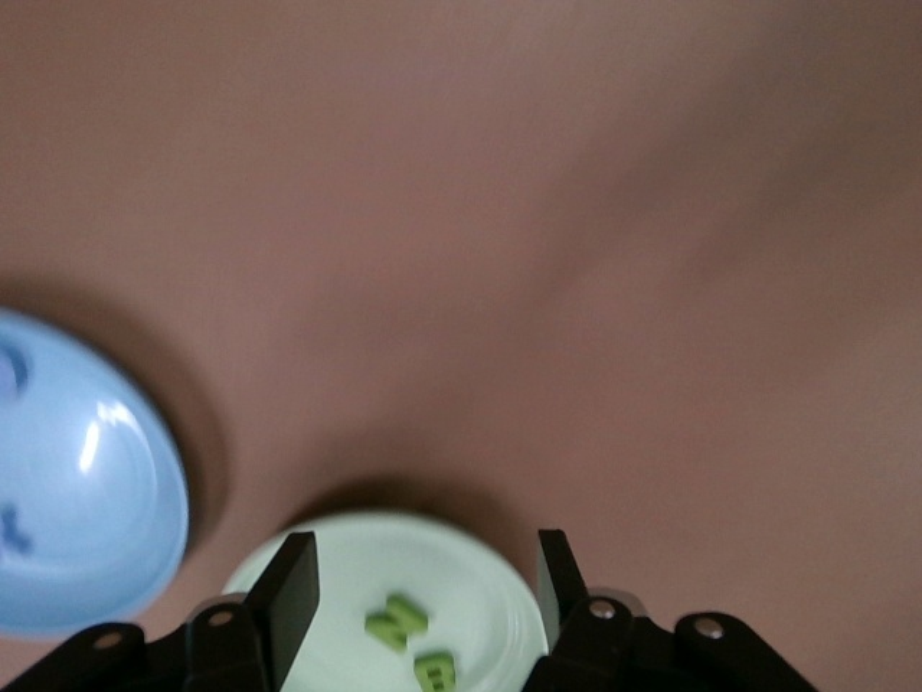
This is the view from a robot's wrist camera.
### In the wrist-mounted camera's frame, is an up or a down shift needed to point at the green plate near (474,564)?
down

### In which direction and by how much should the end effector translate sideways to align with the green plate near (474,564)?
right: 0.7in

